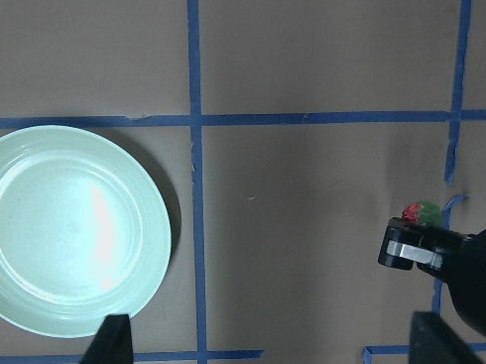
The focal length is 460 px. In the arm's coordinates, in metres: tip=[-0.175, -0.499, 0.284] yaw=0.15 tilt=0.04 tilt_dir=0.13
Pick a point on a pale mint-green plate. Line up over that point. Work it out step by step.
Pale mint-green plate: pixel (61, 229)
Going straight down, the gripper lands at: (241, 191)
Offset right in the image ≈ -0.172 m
Offset up in the image ≈ -0.032 m
Image right, in the arm's axes = (cos(yaw), sin(yaw)) = (cos(0.15), sin(0.15)) = (0.989, 0.149)
Image up, in the arm's axes = (-sin(yaw), cos(yaw)) = (-0.149, 0.989)
Move = offset right × image right + offset up × image up = -0.172 × (0.989, 0.149) + (-0.032) × (-0.149, 0.989) = (-0.165, -0.057) m
Goal = tip + move = (-0.175, -0.499) + (-0.165, -0.057) = (-0.340, -0.556) m
Distance to move = √((-0.165)² + (-0.057)²) = 0.175 m
Already lined up (within 0.02 m)? 0.175 ≥ 0.02, so no
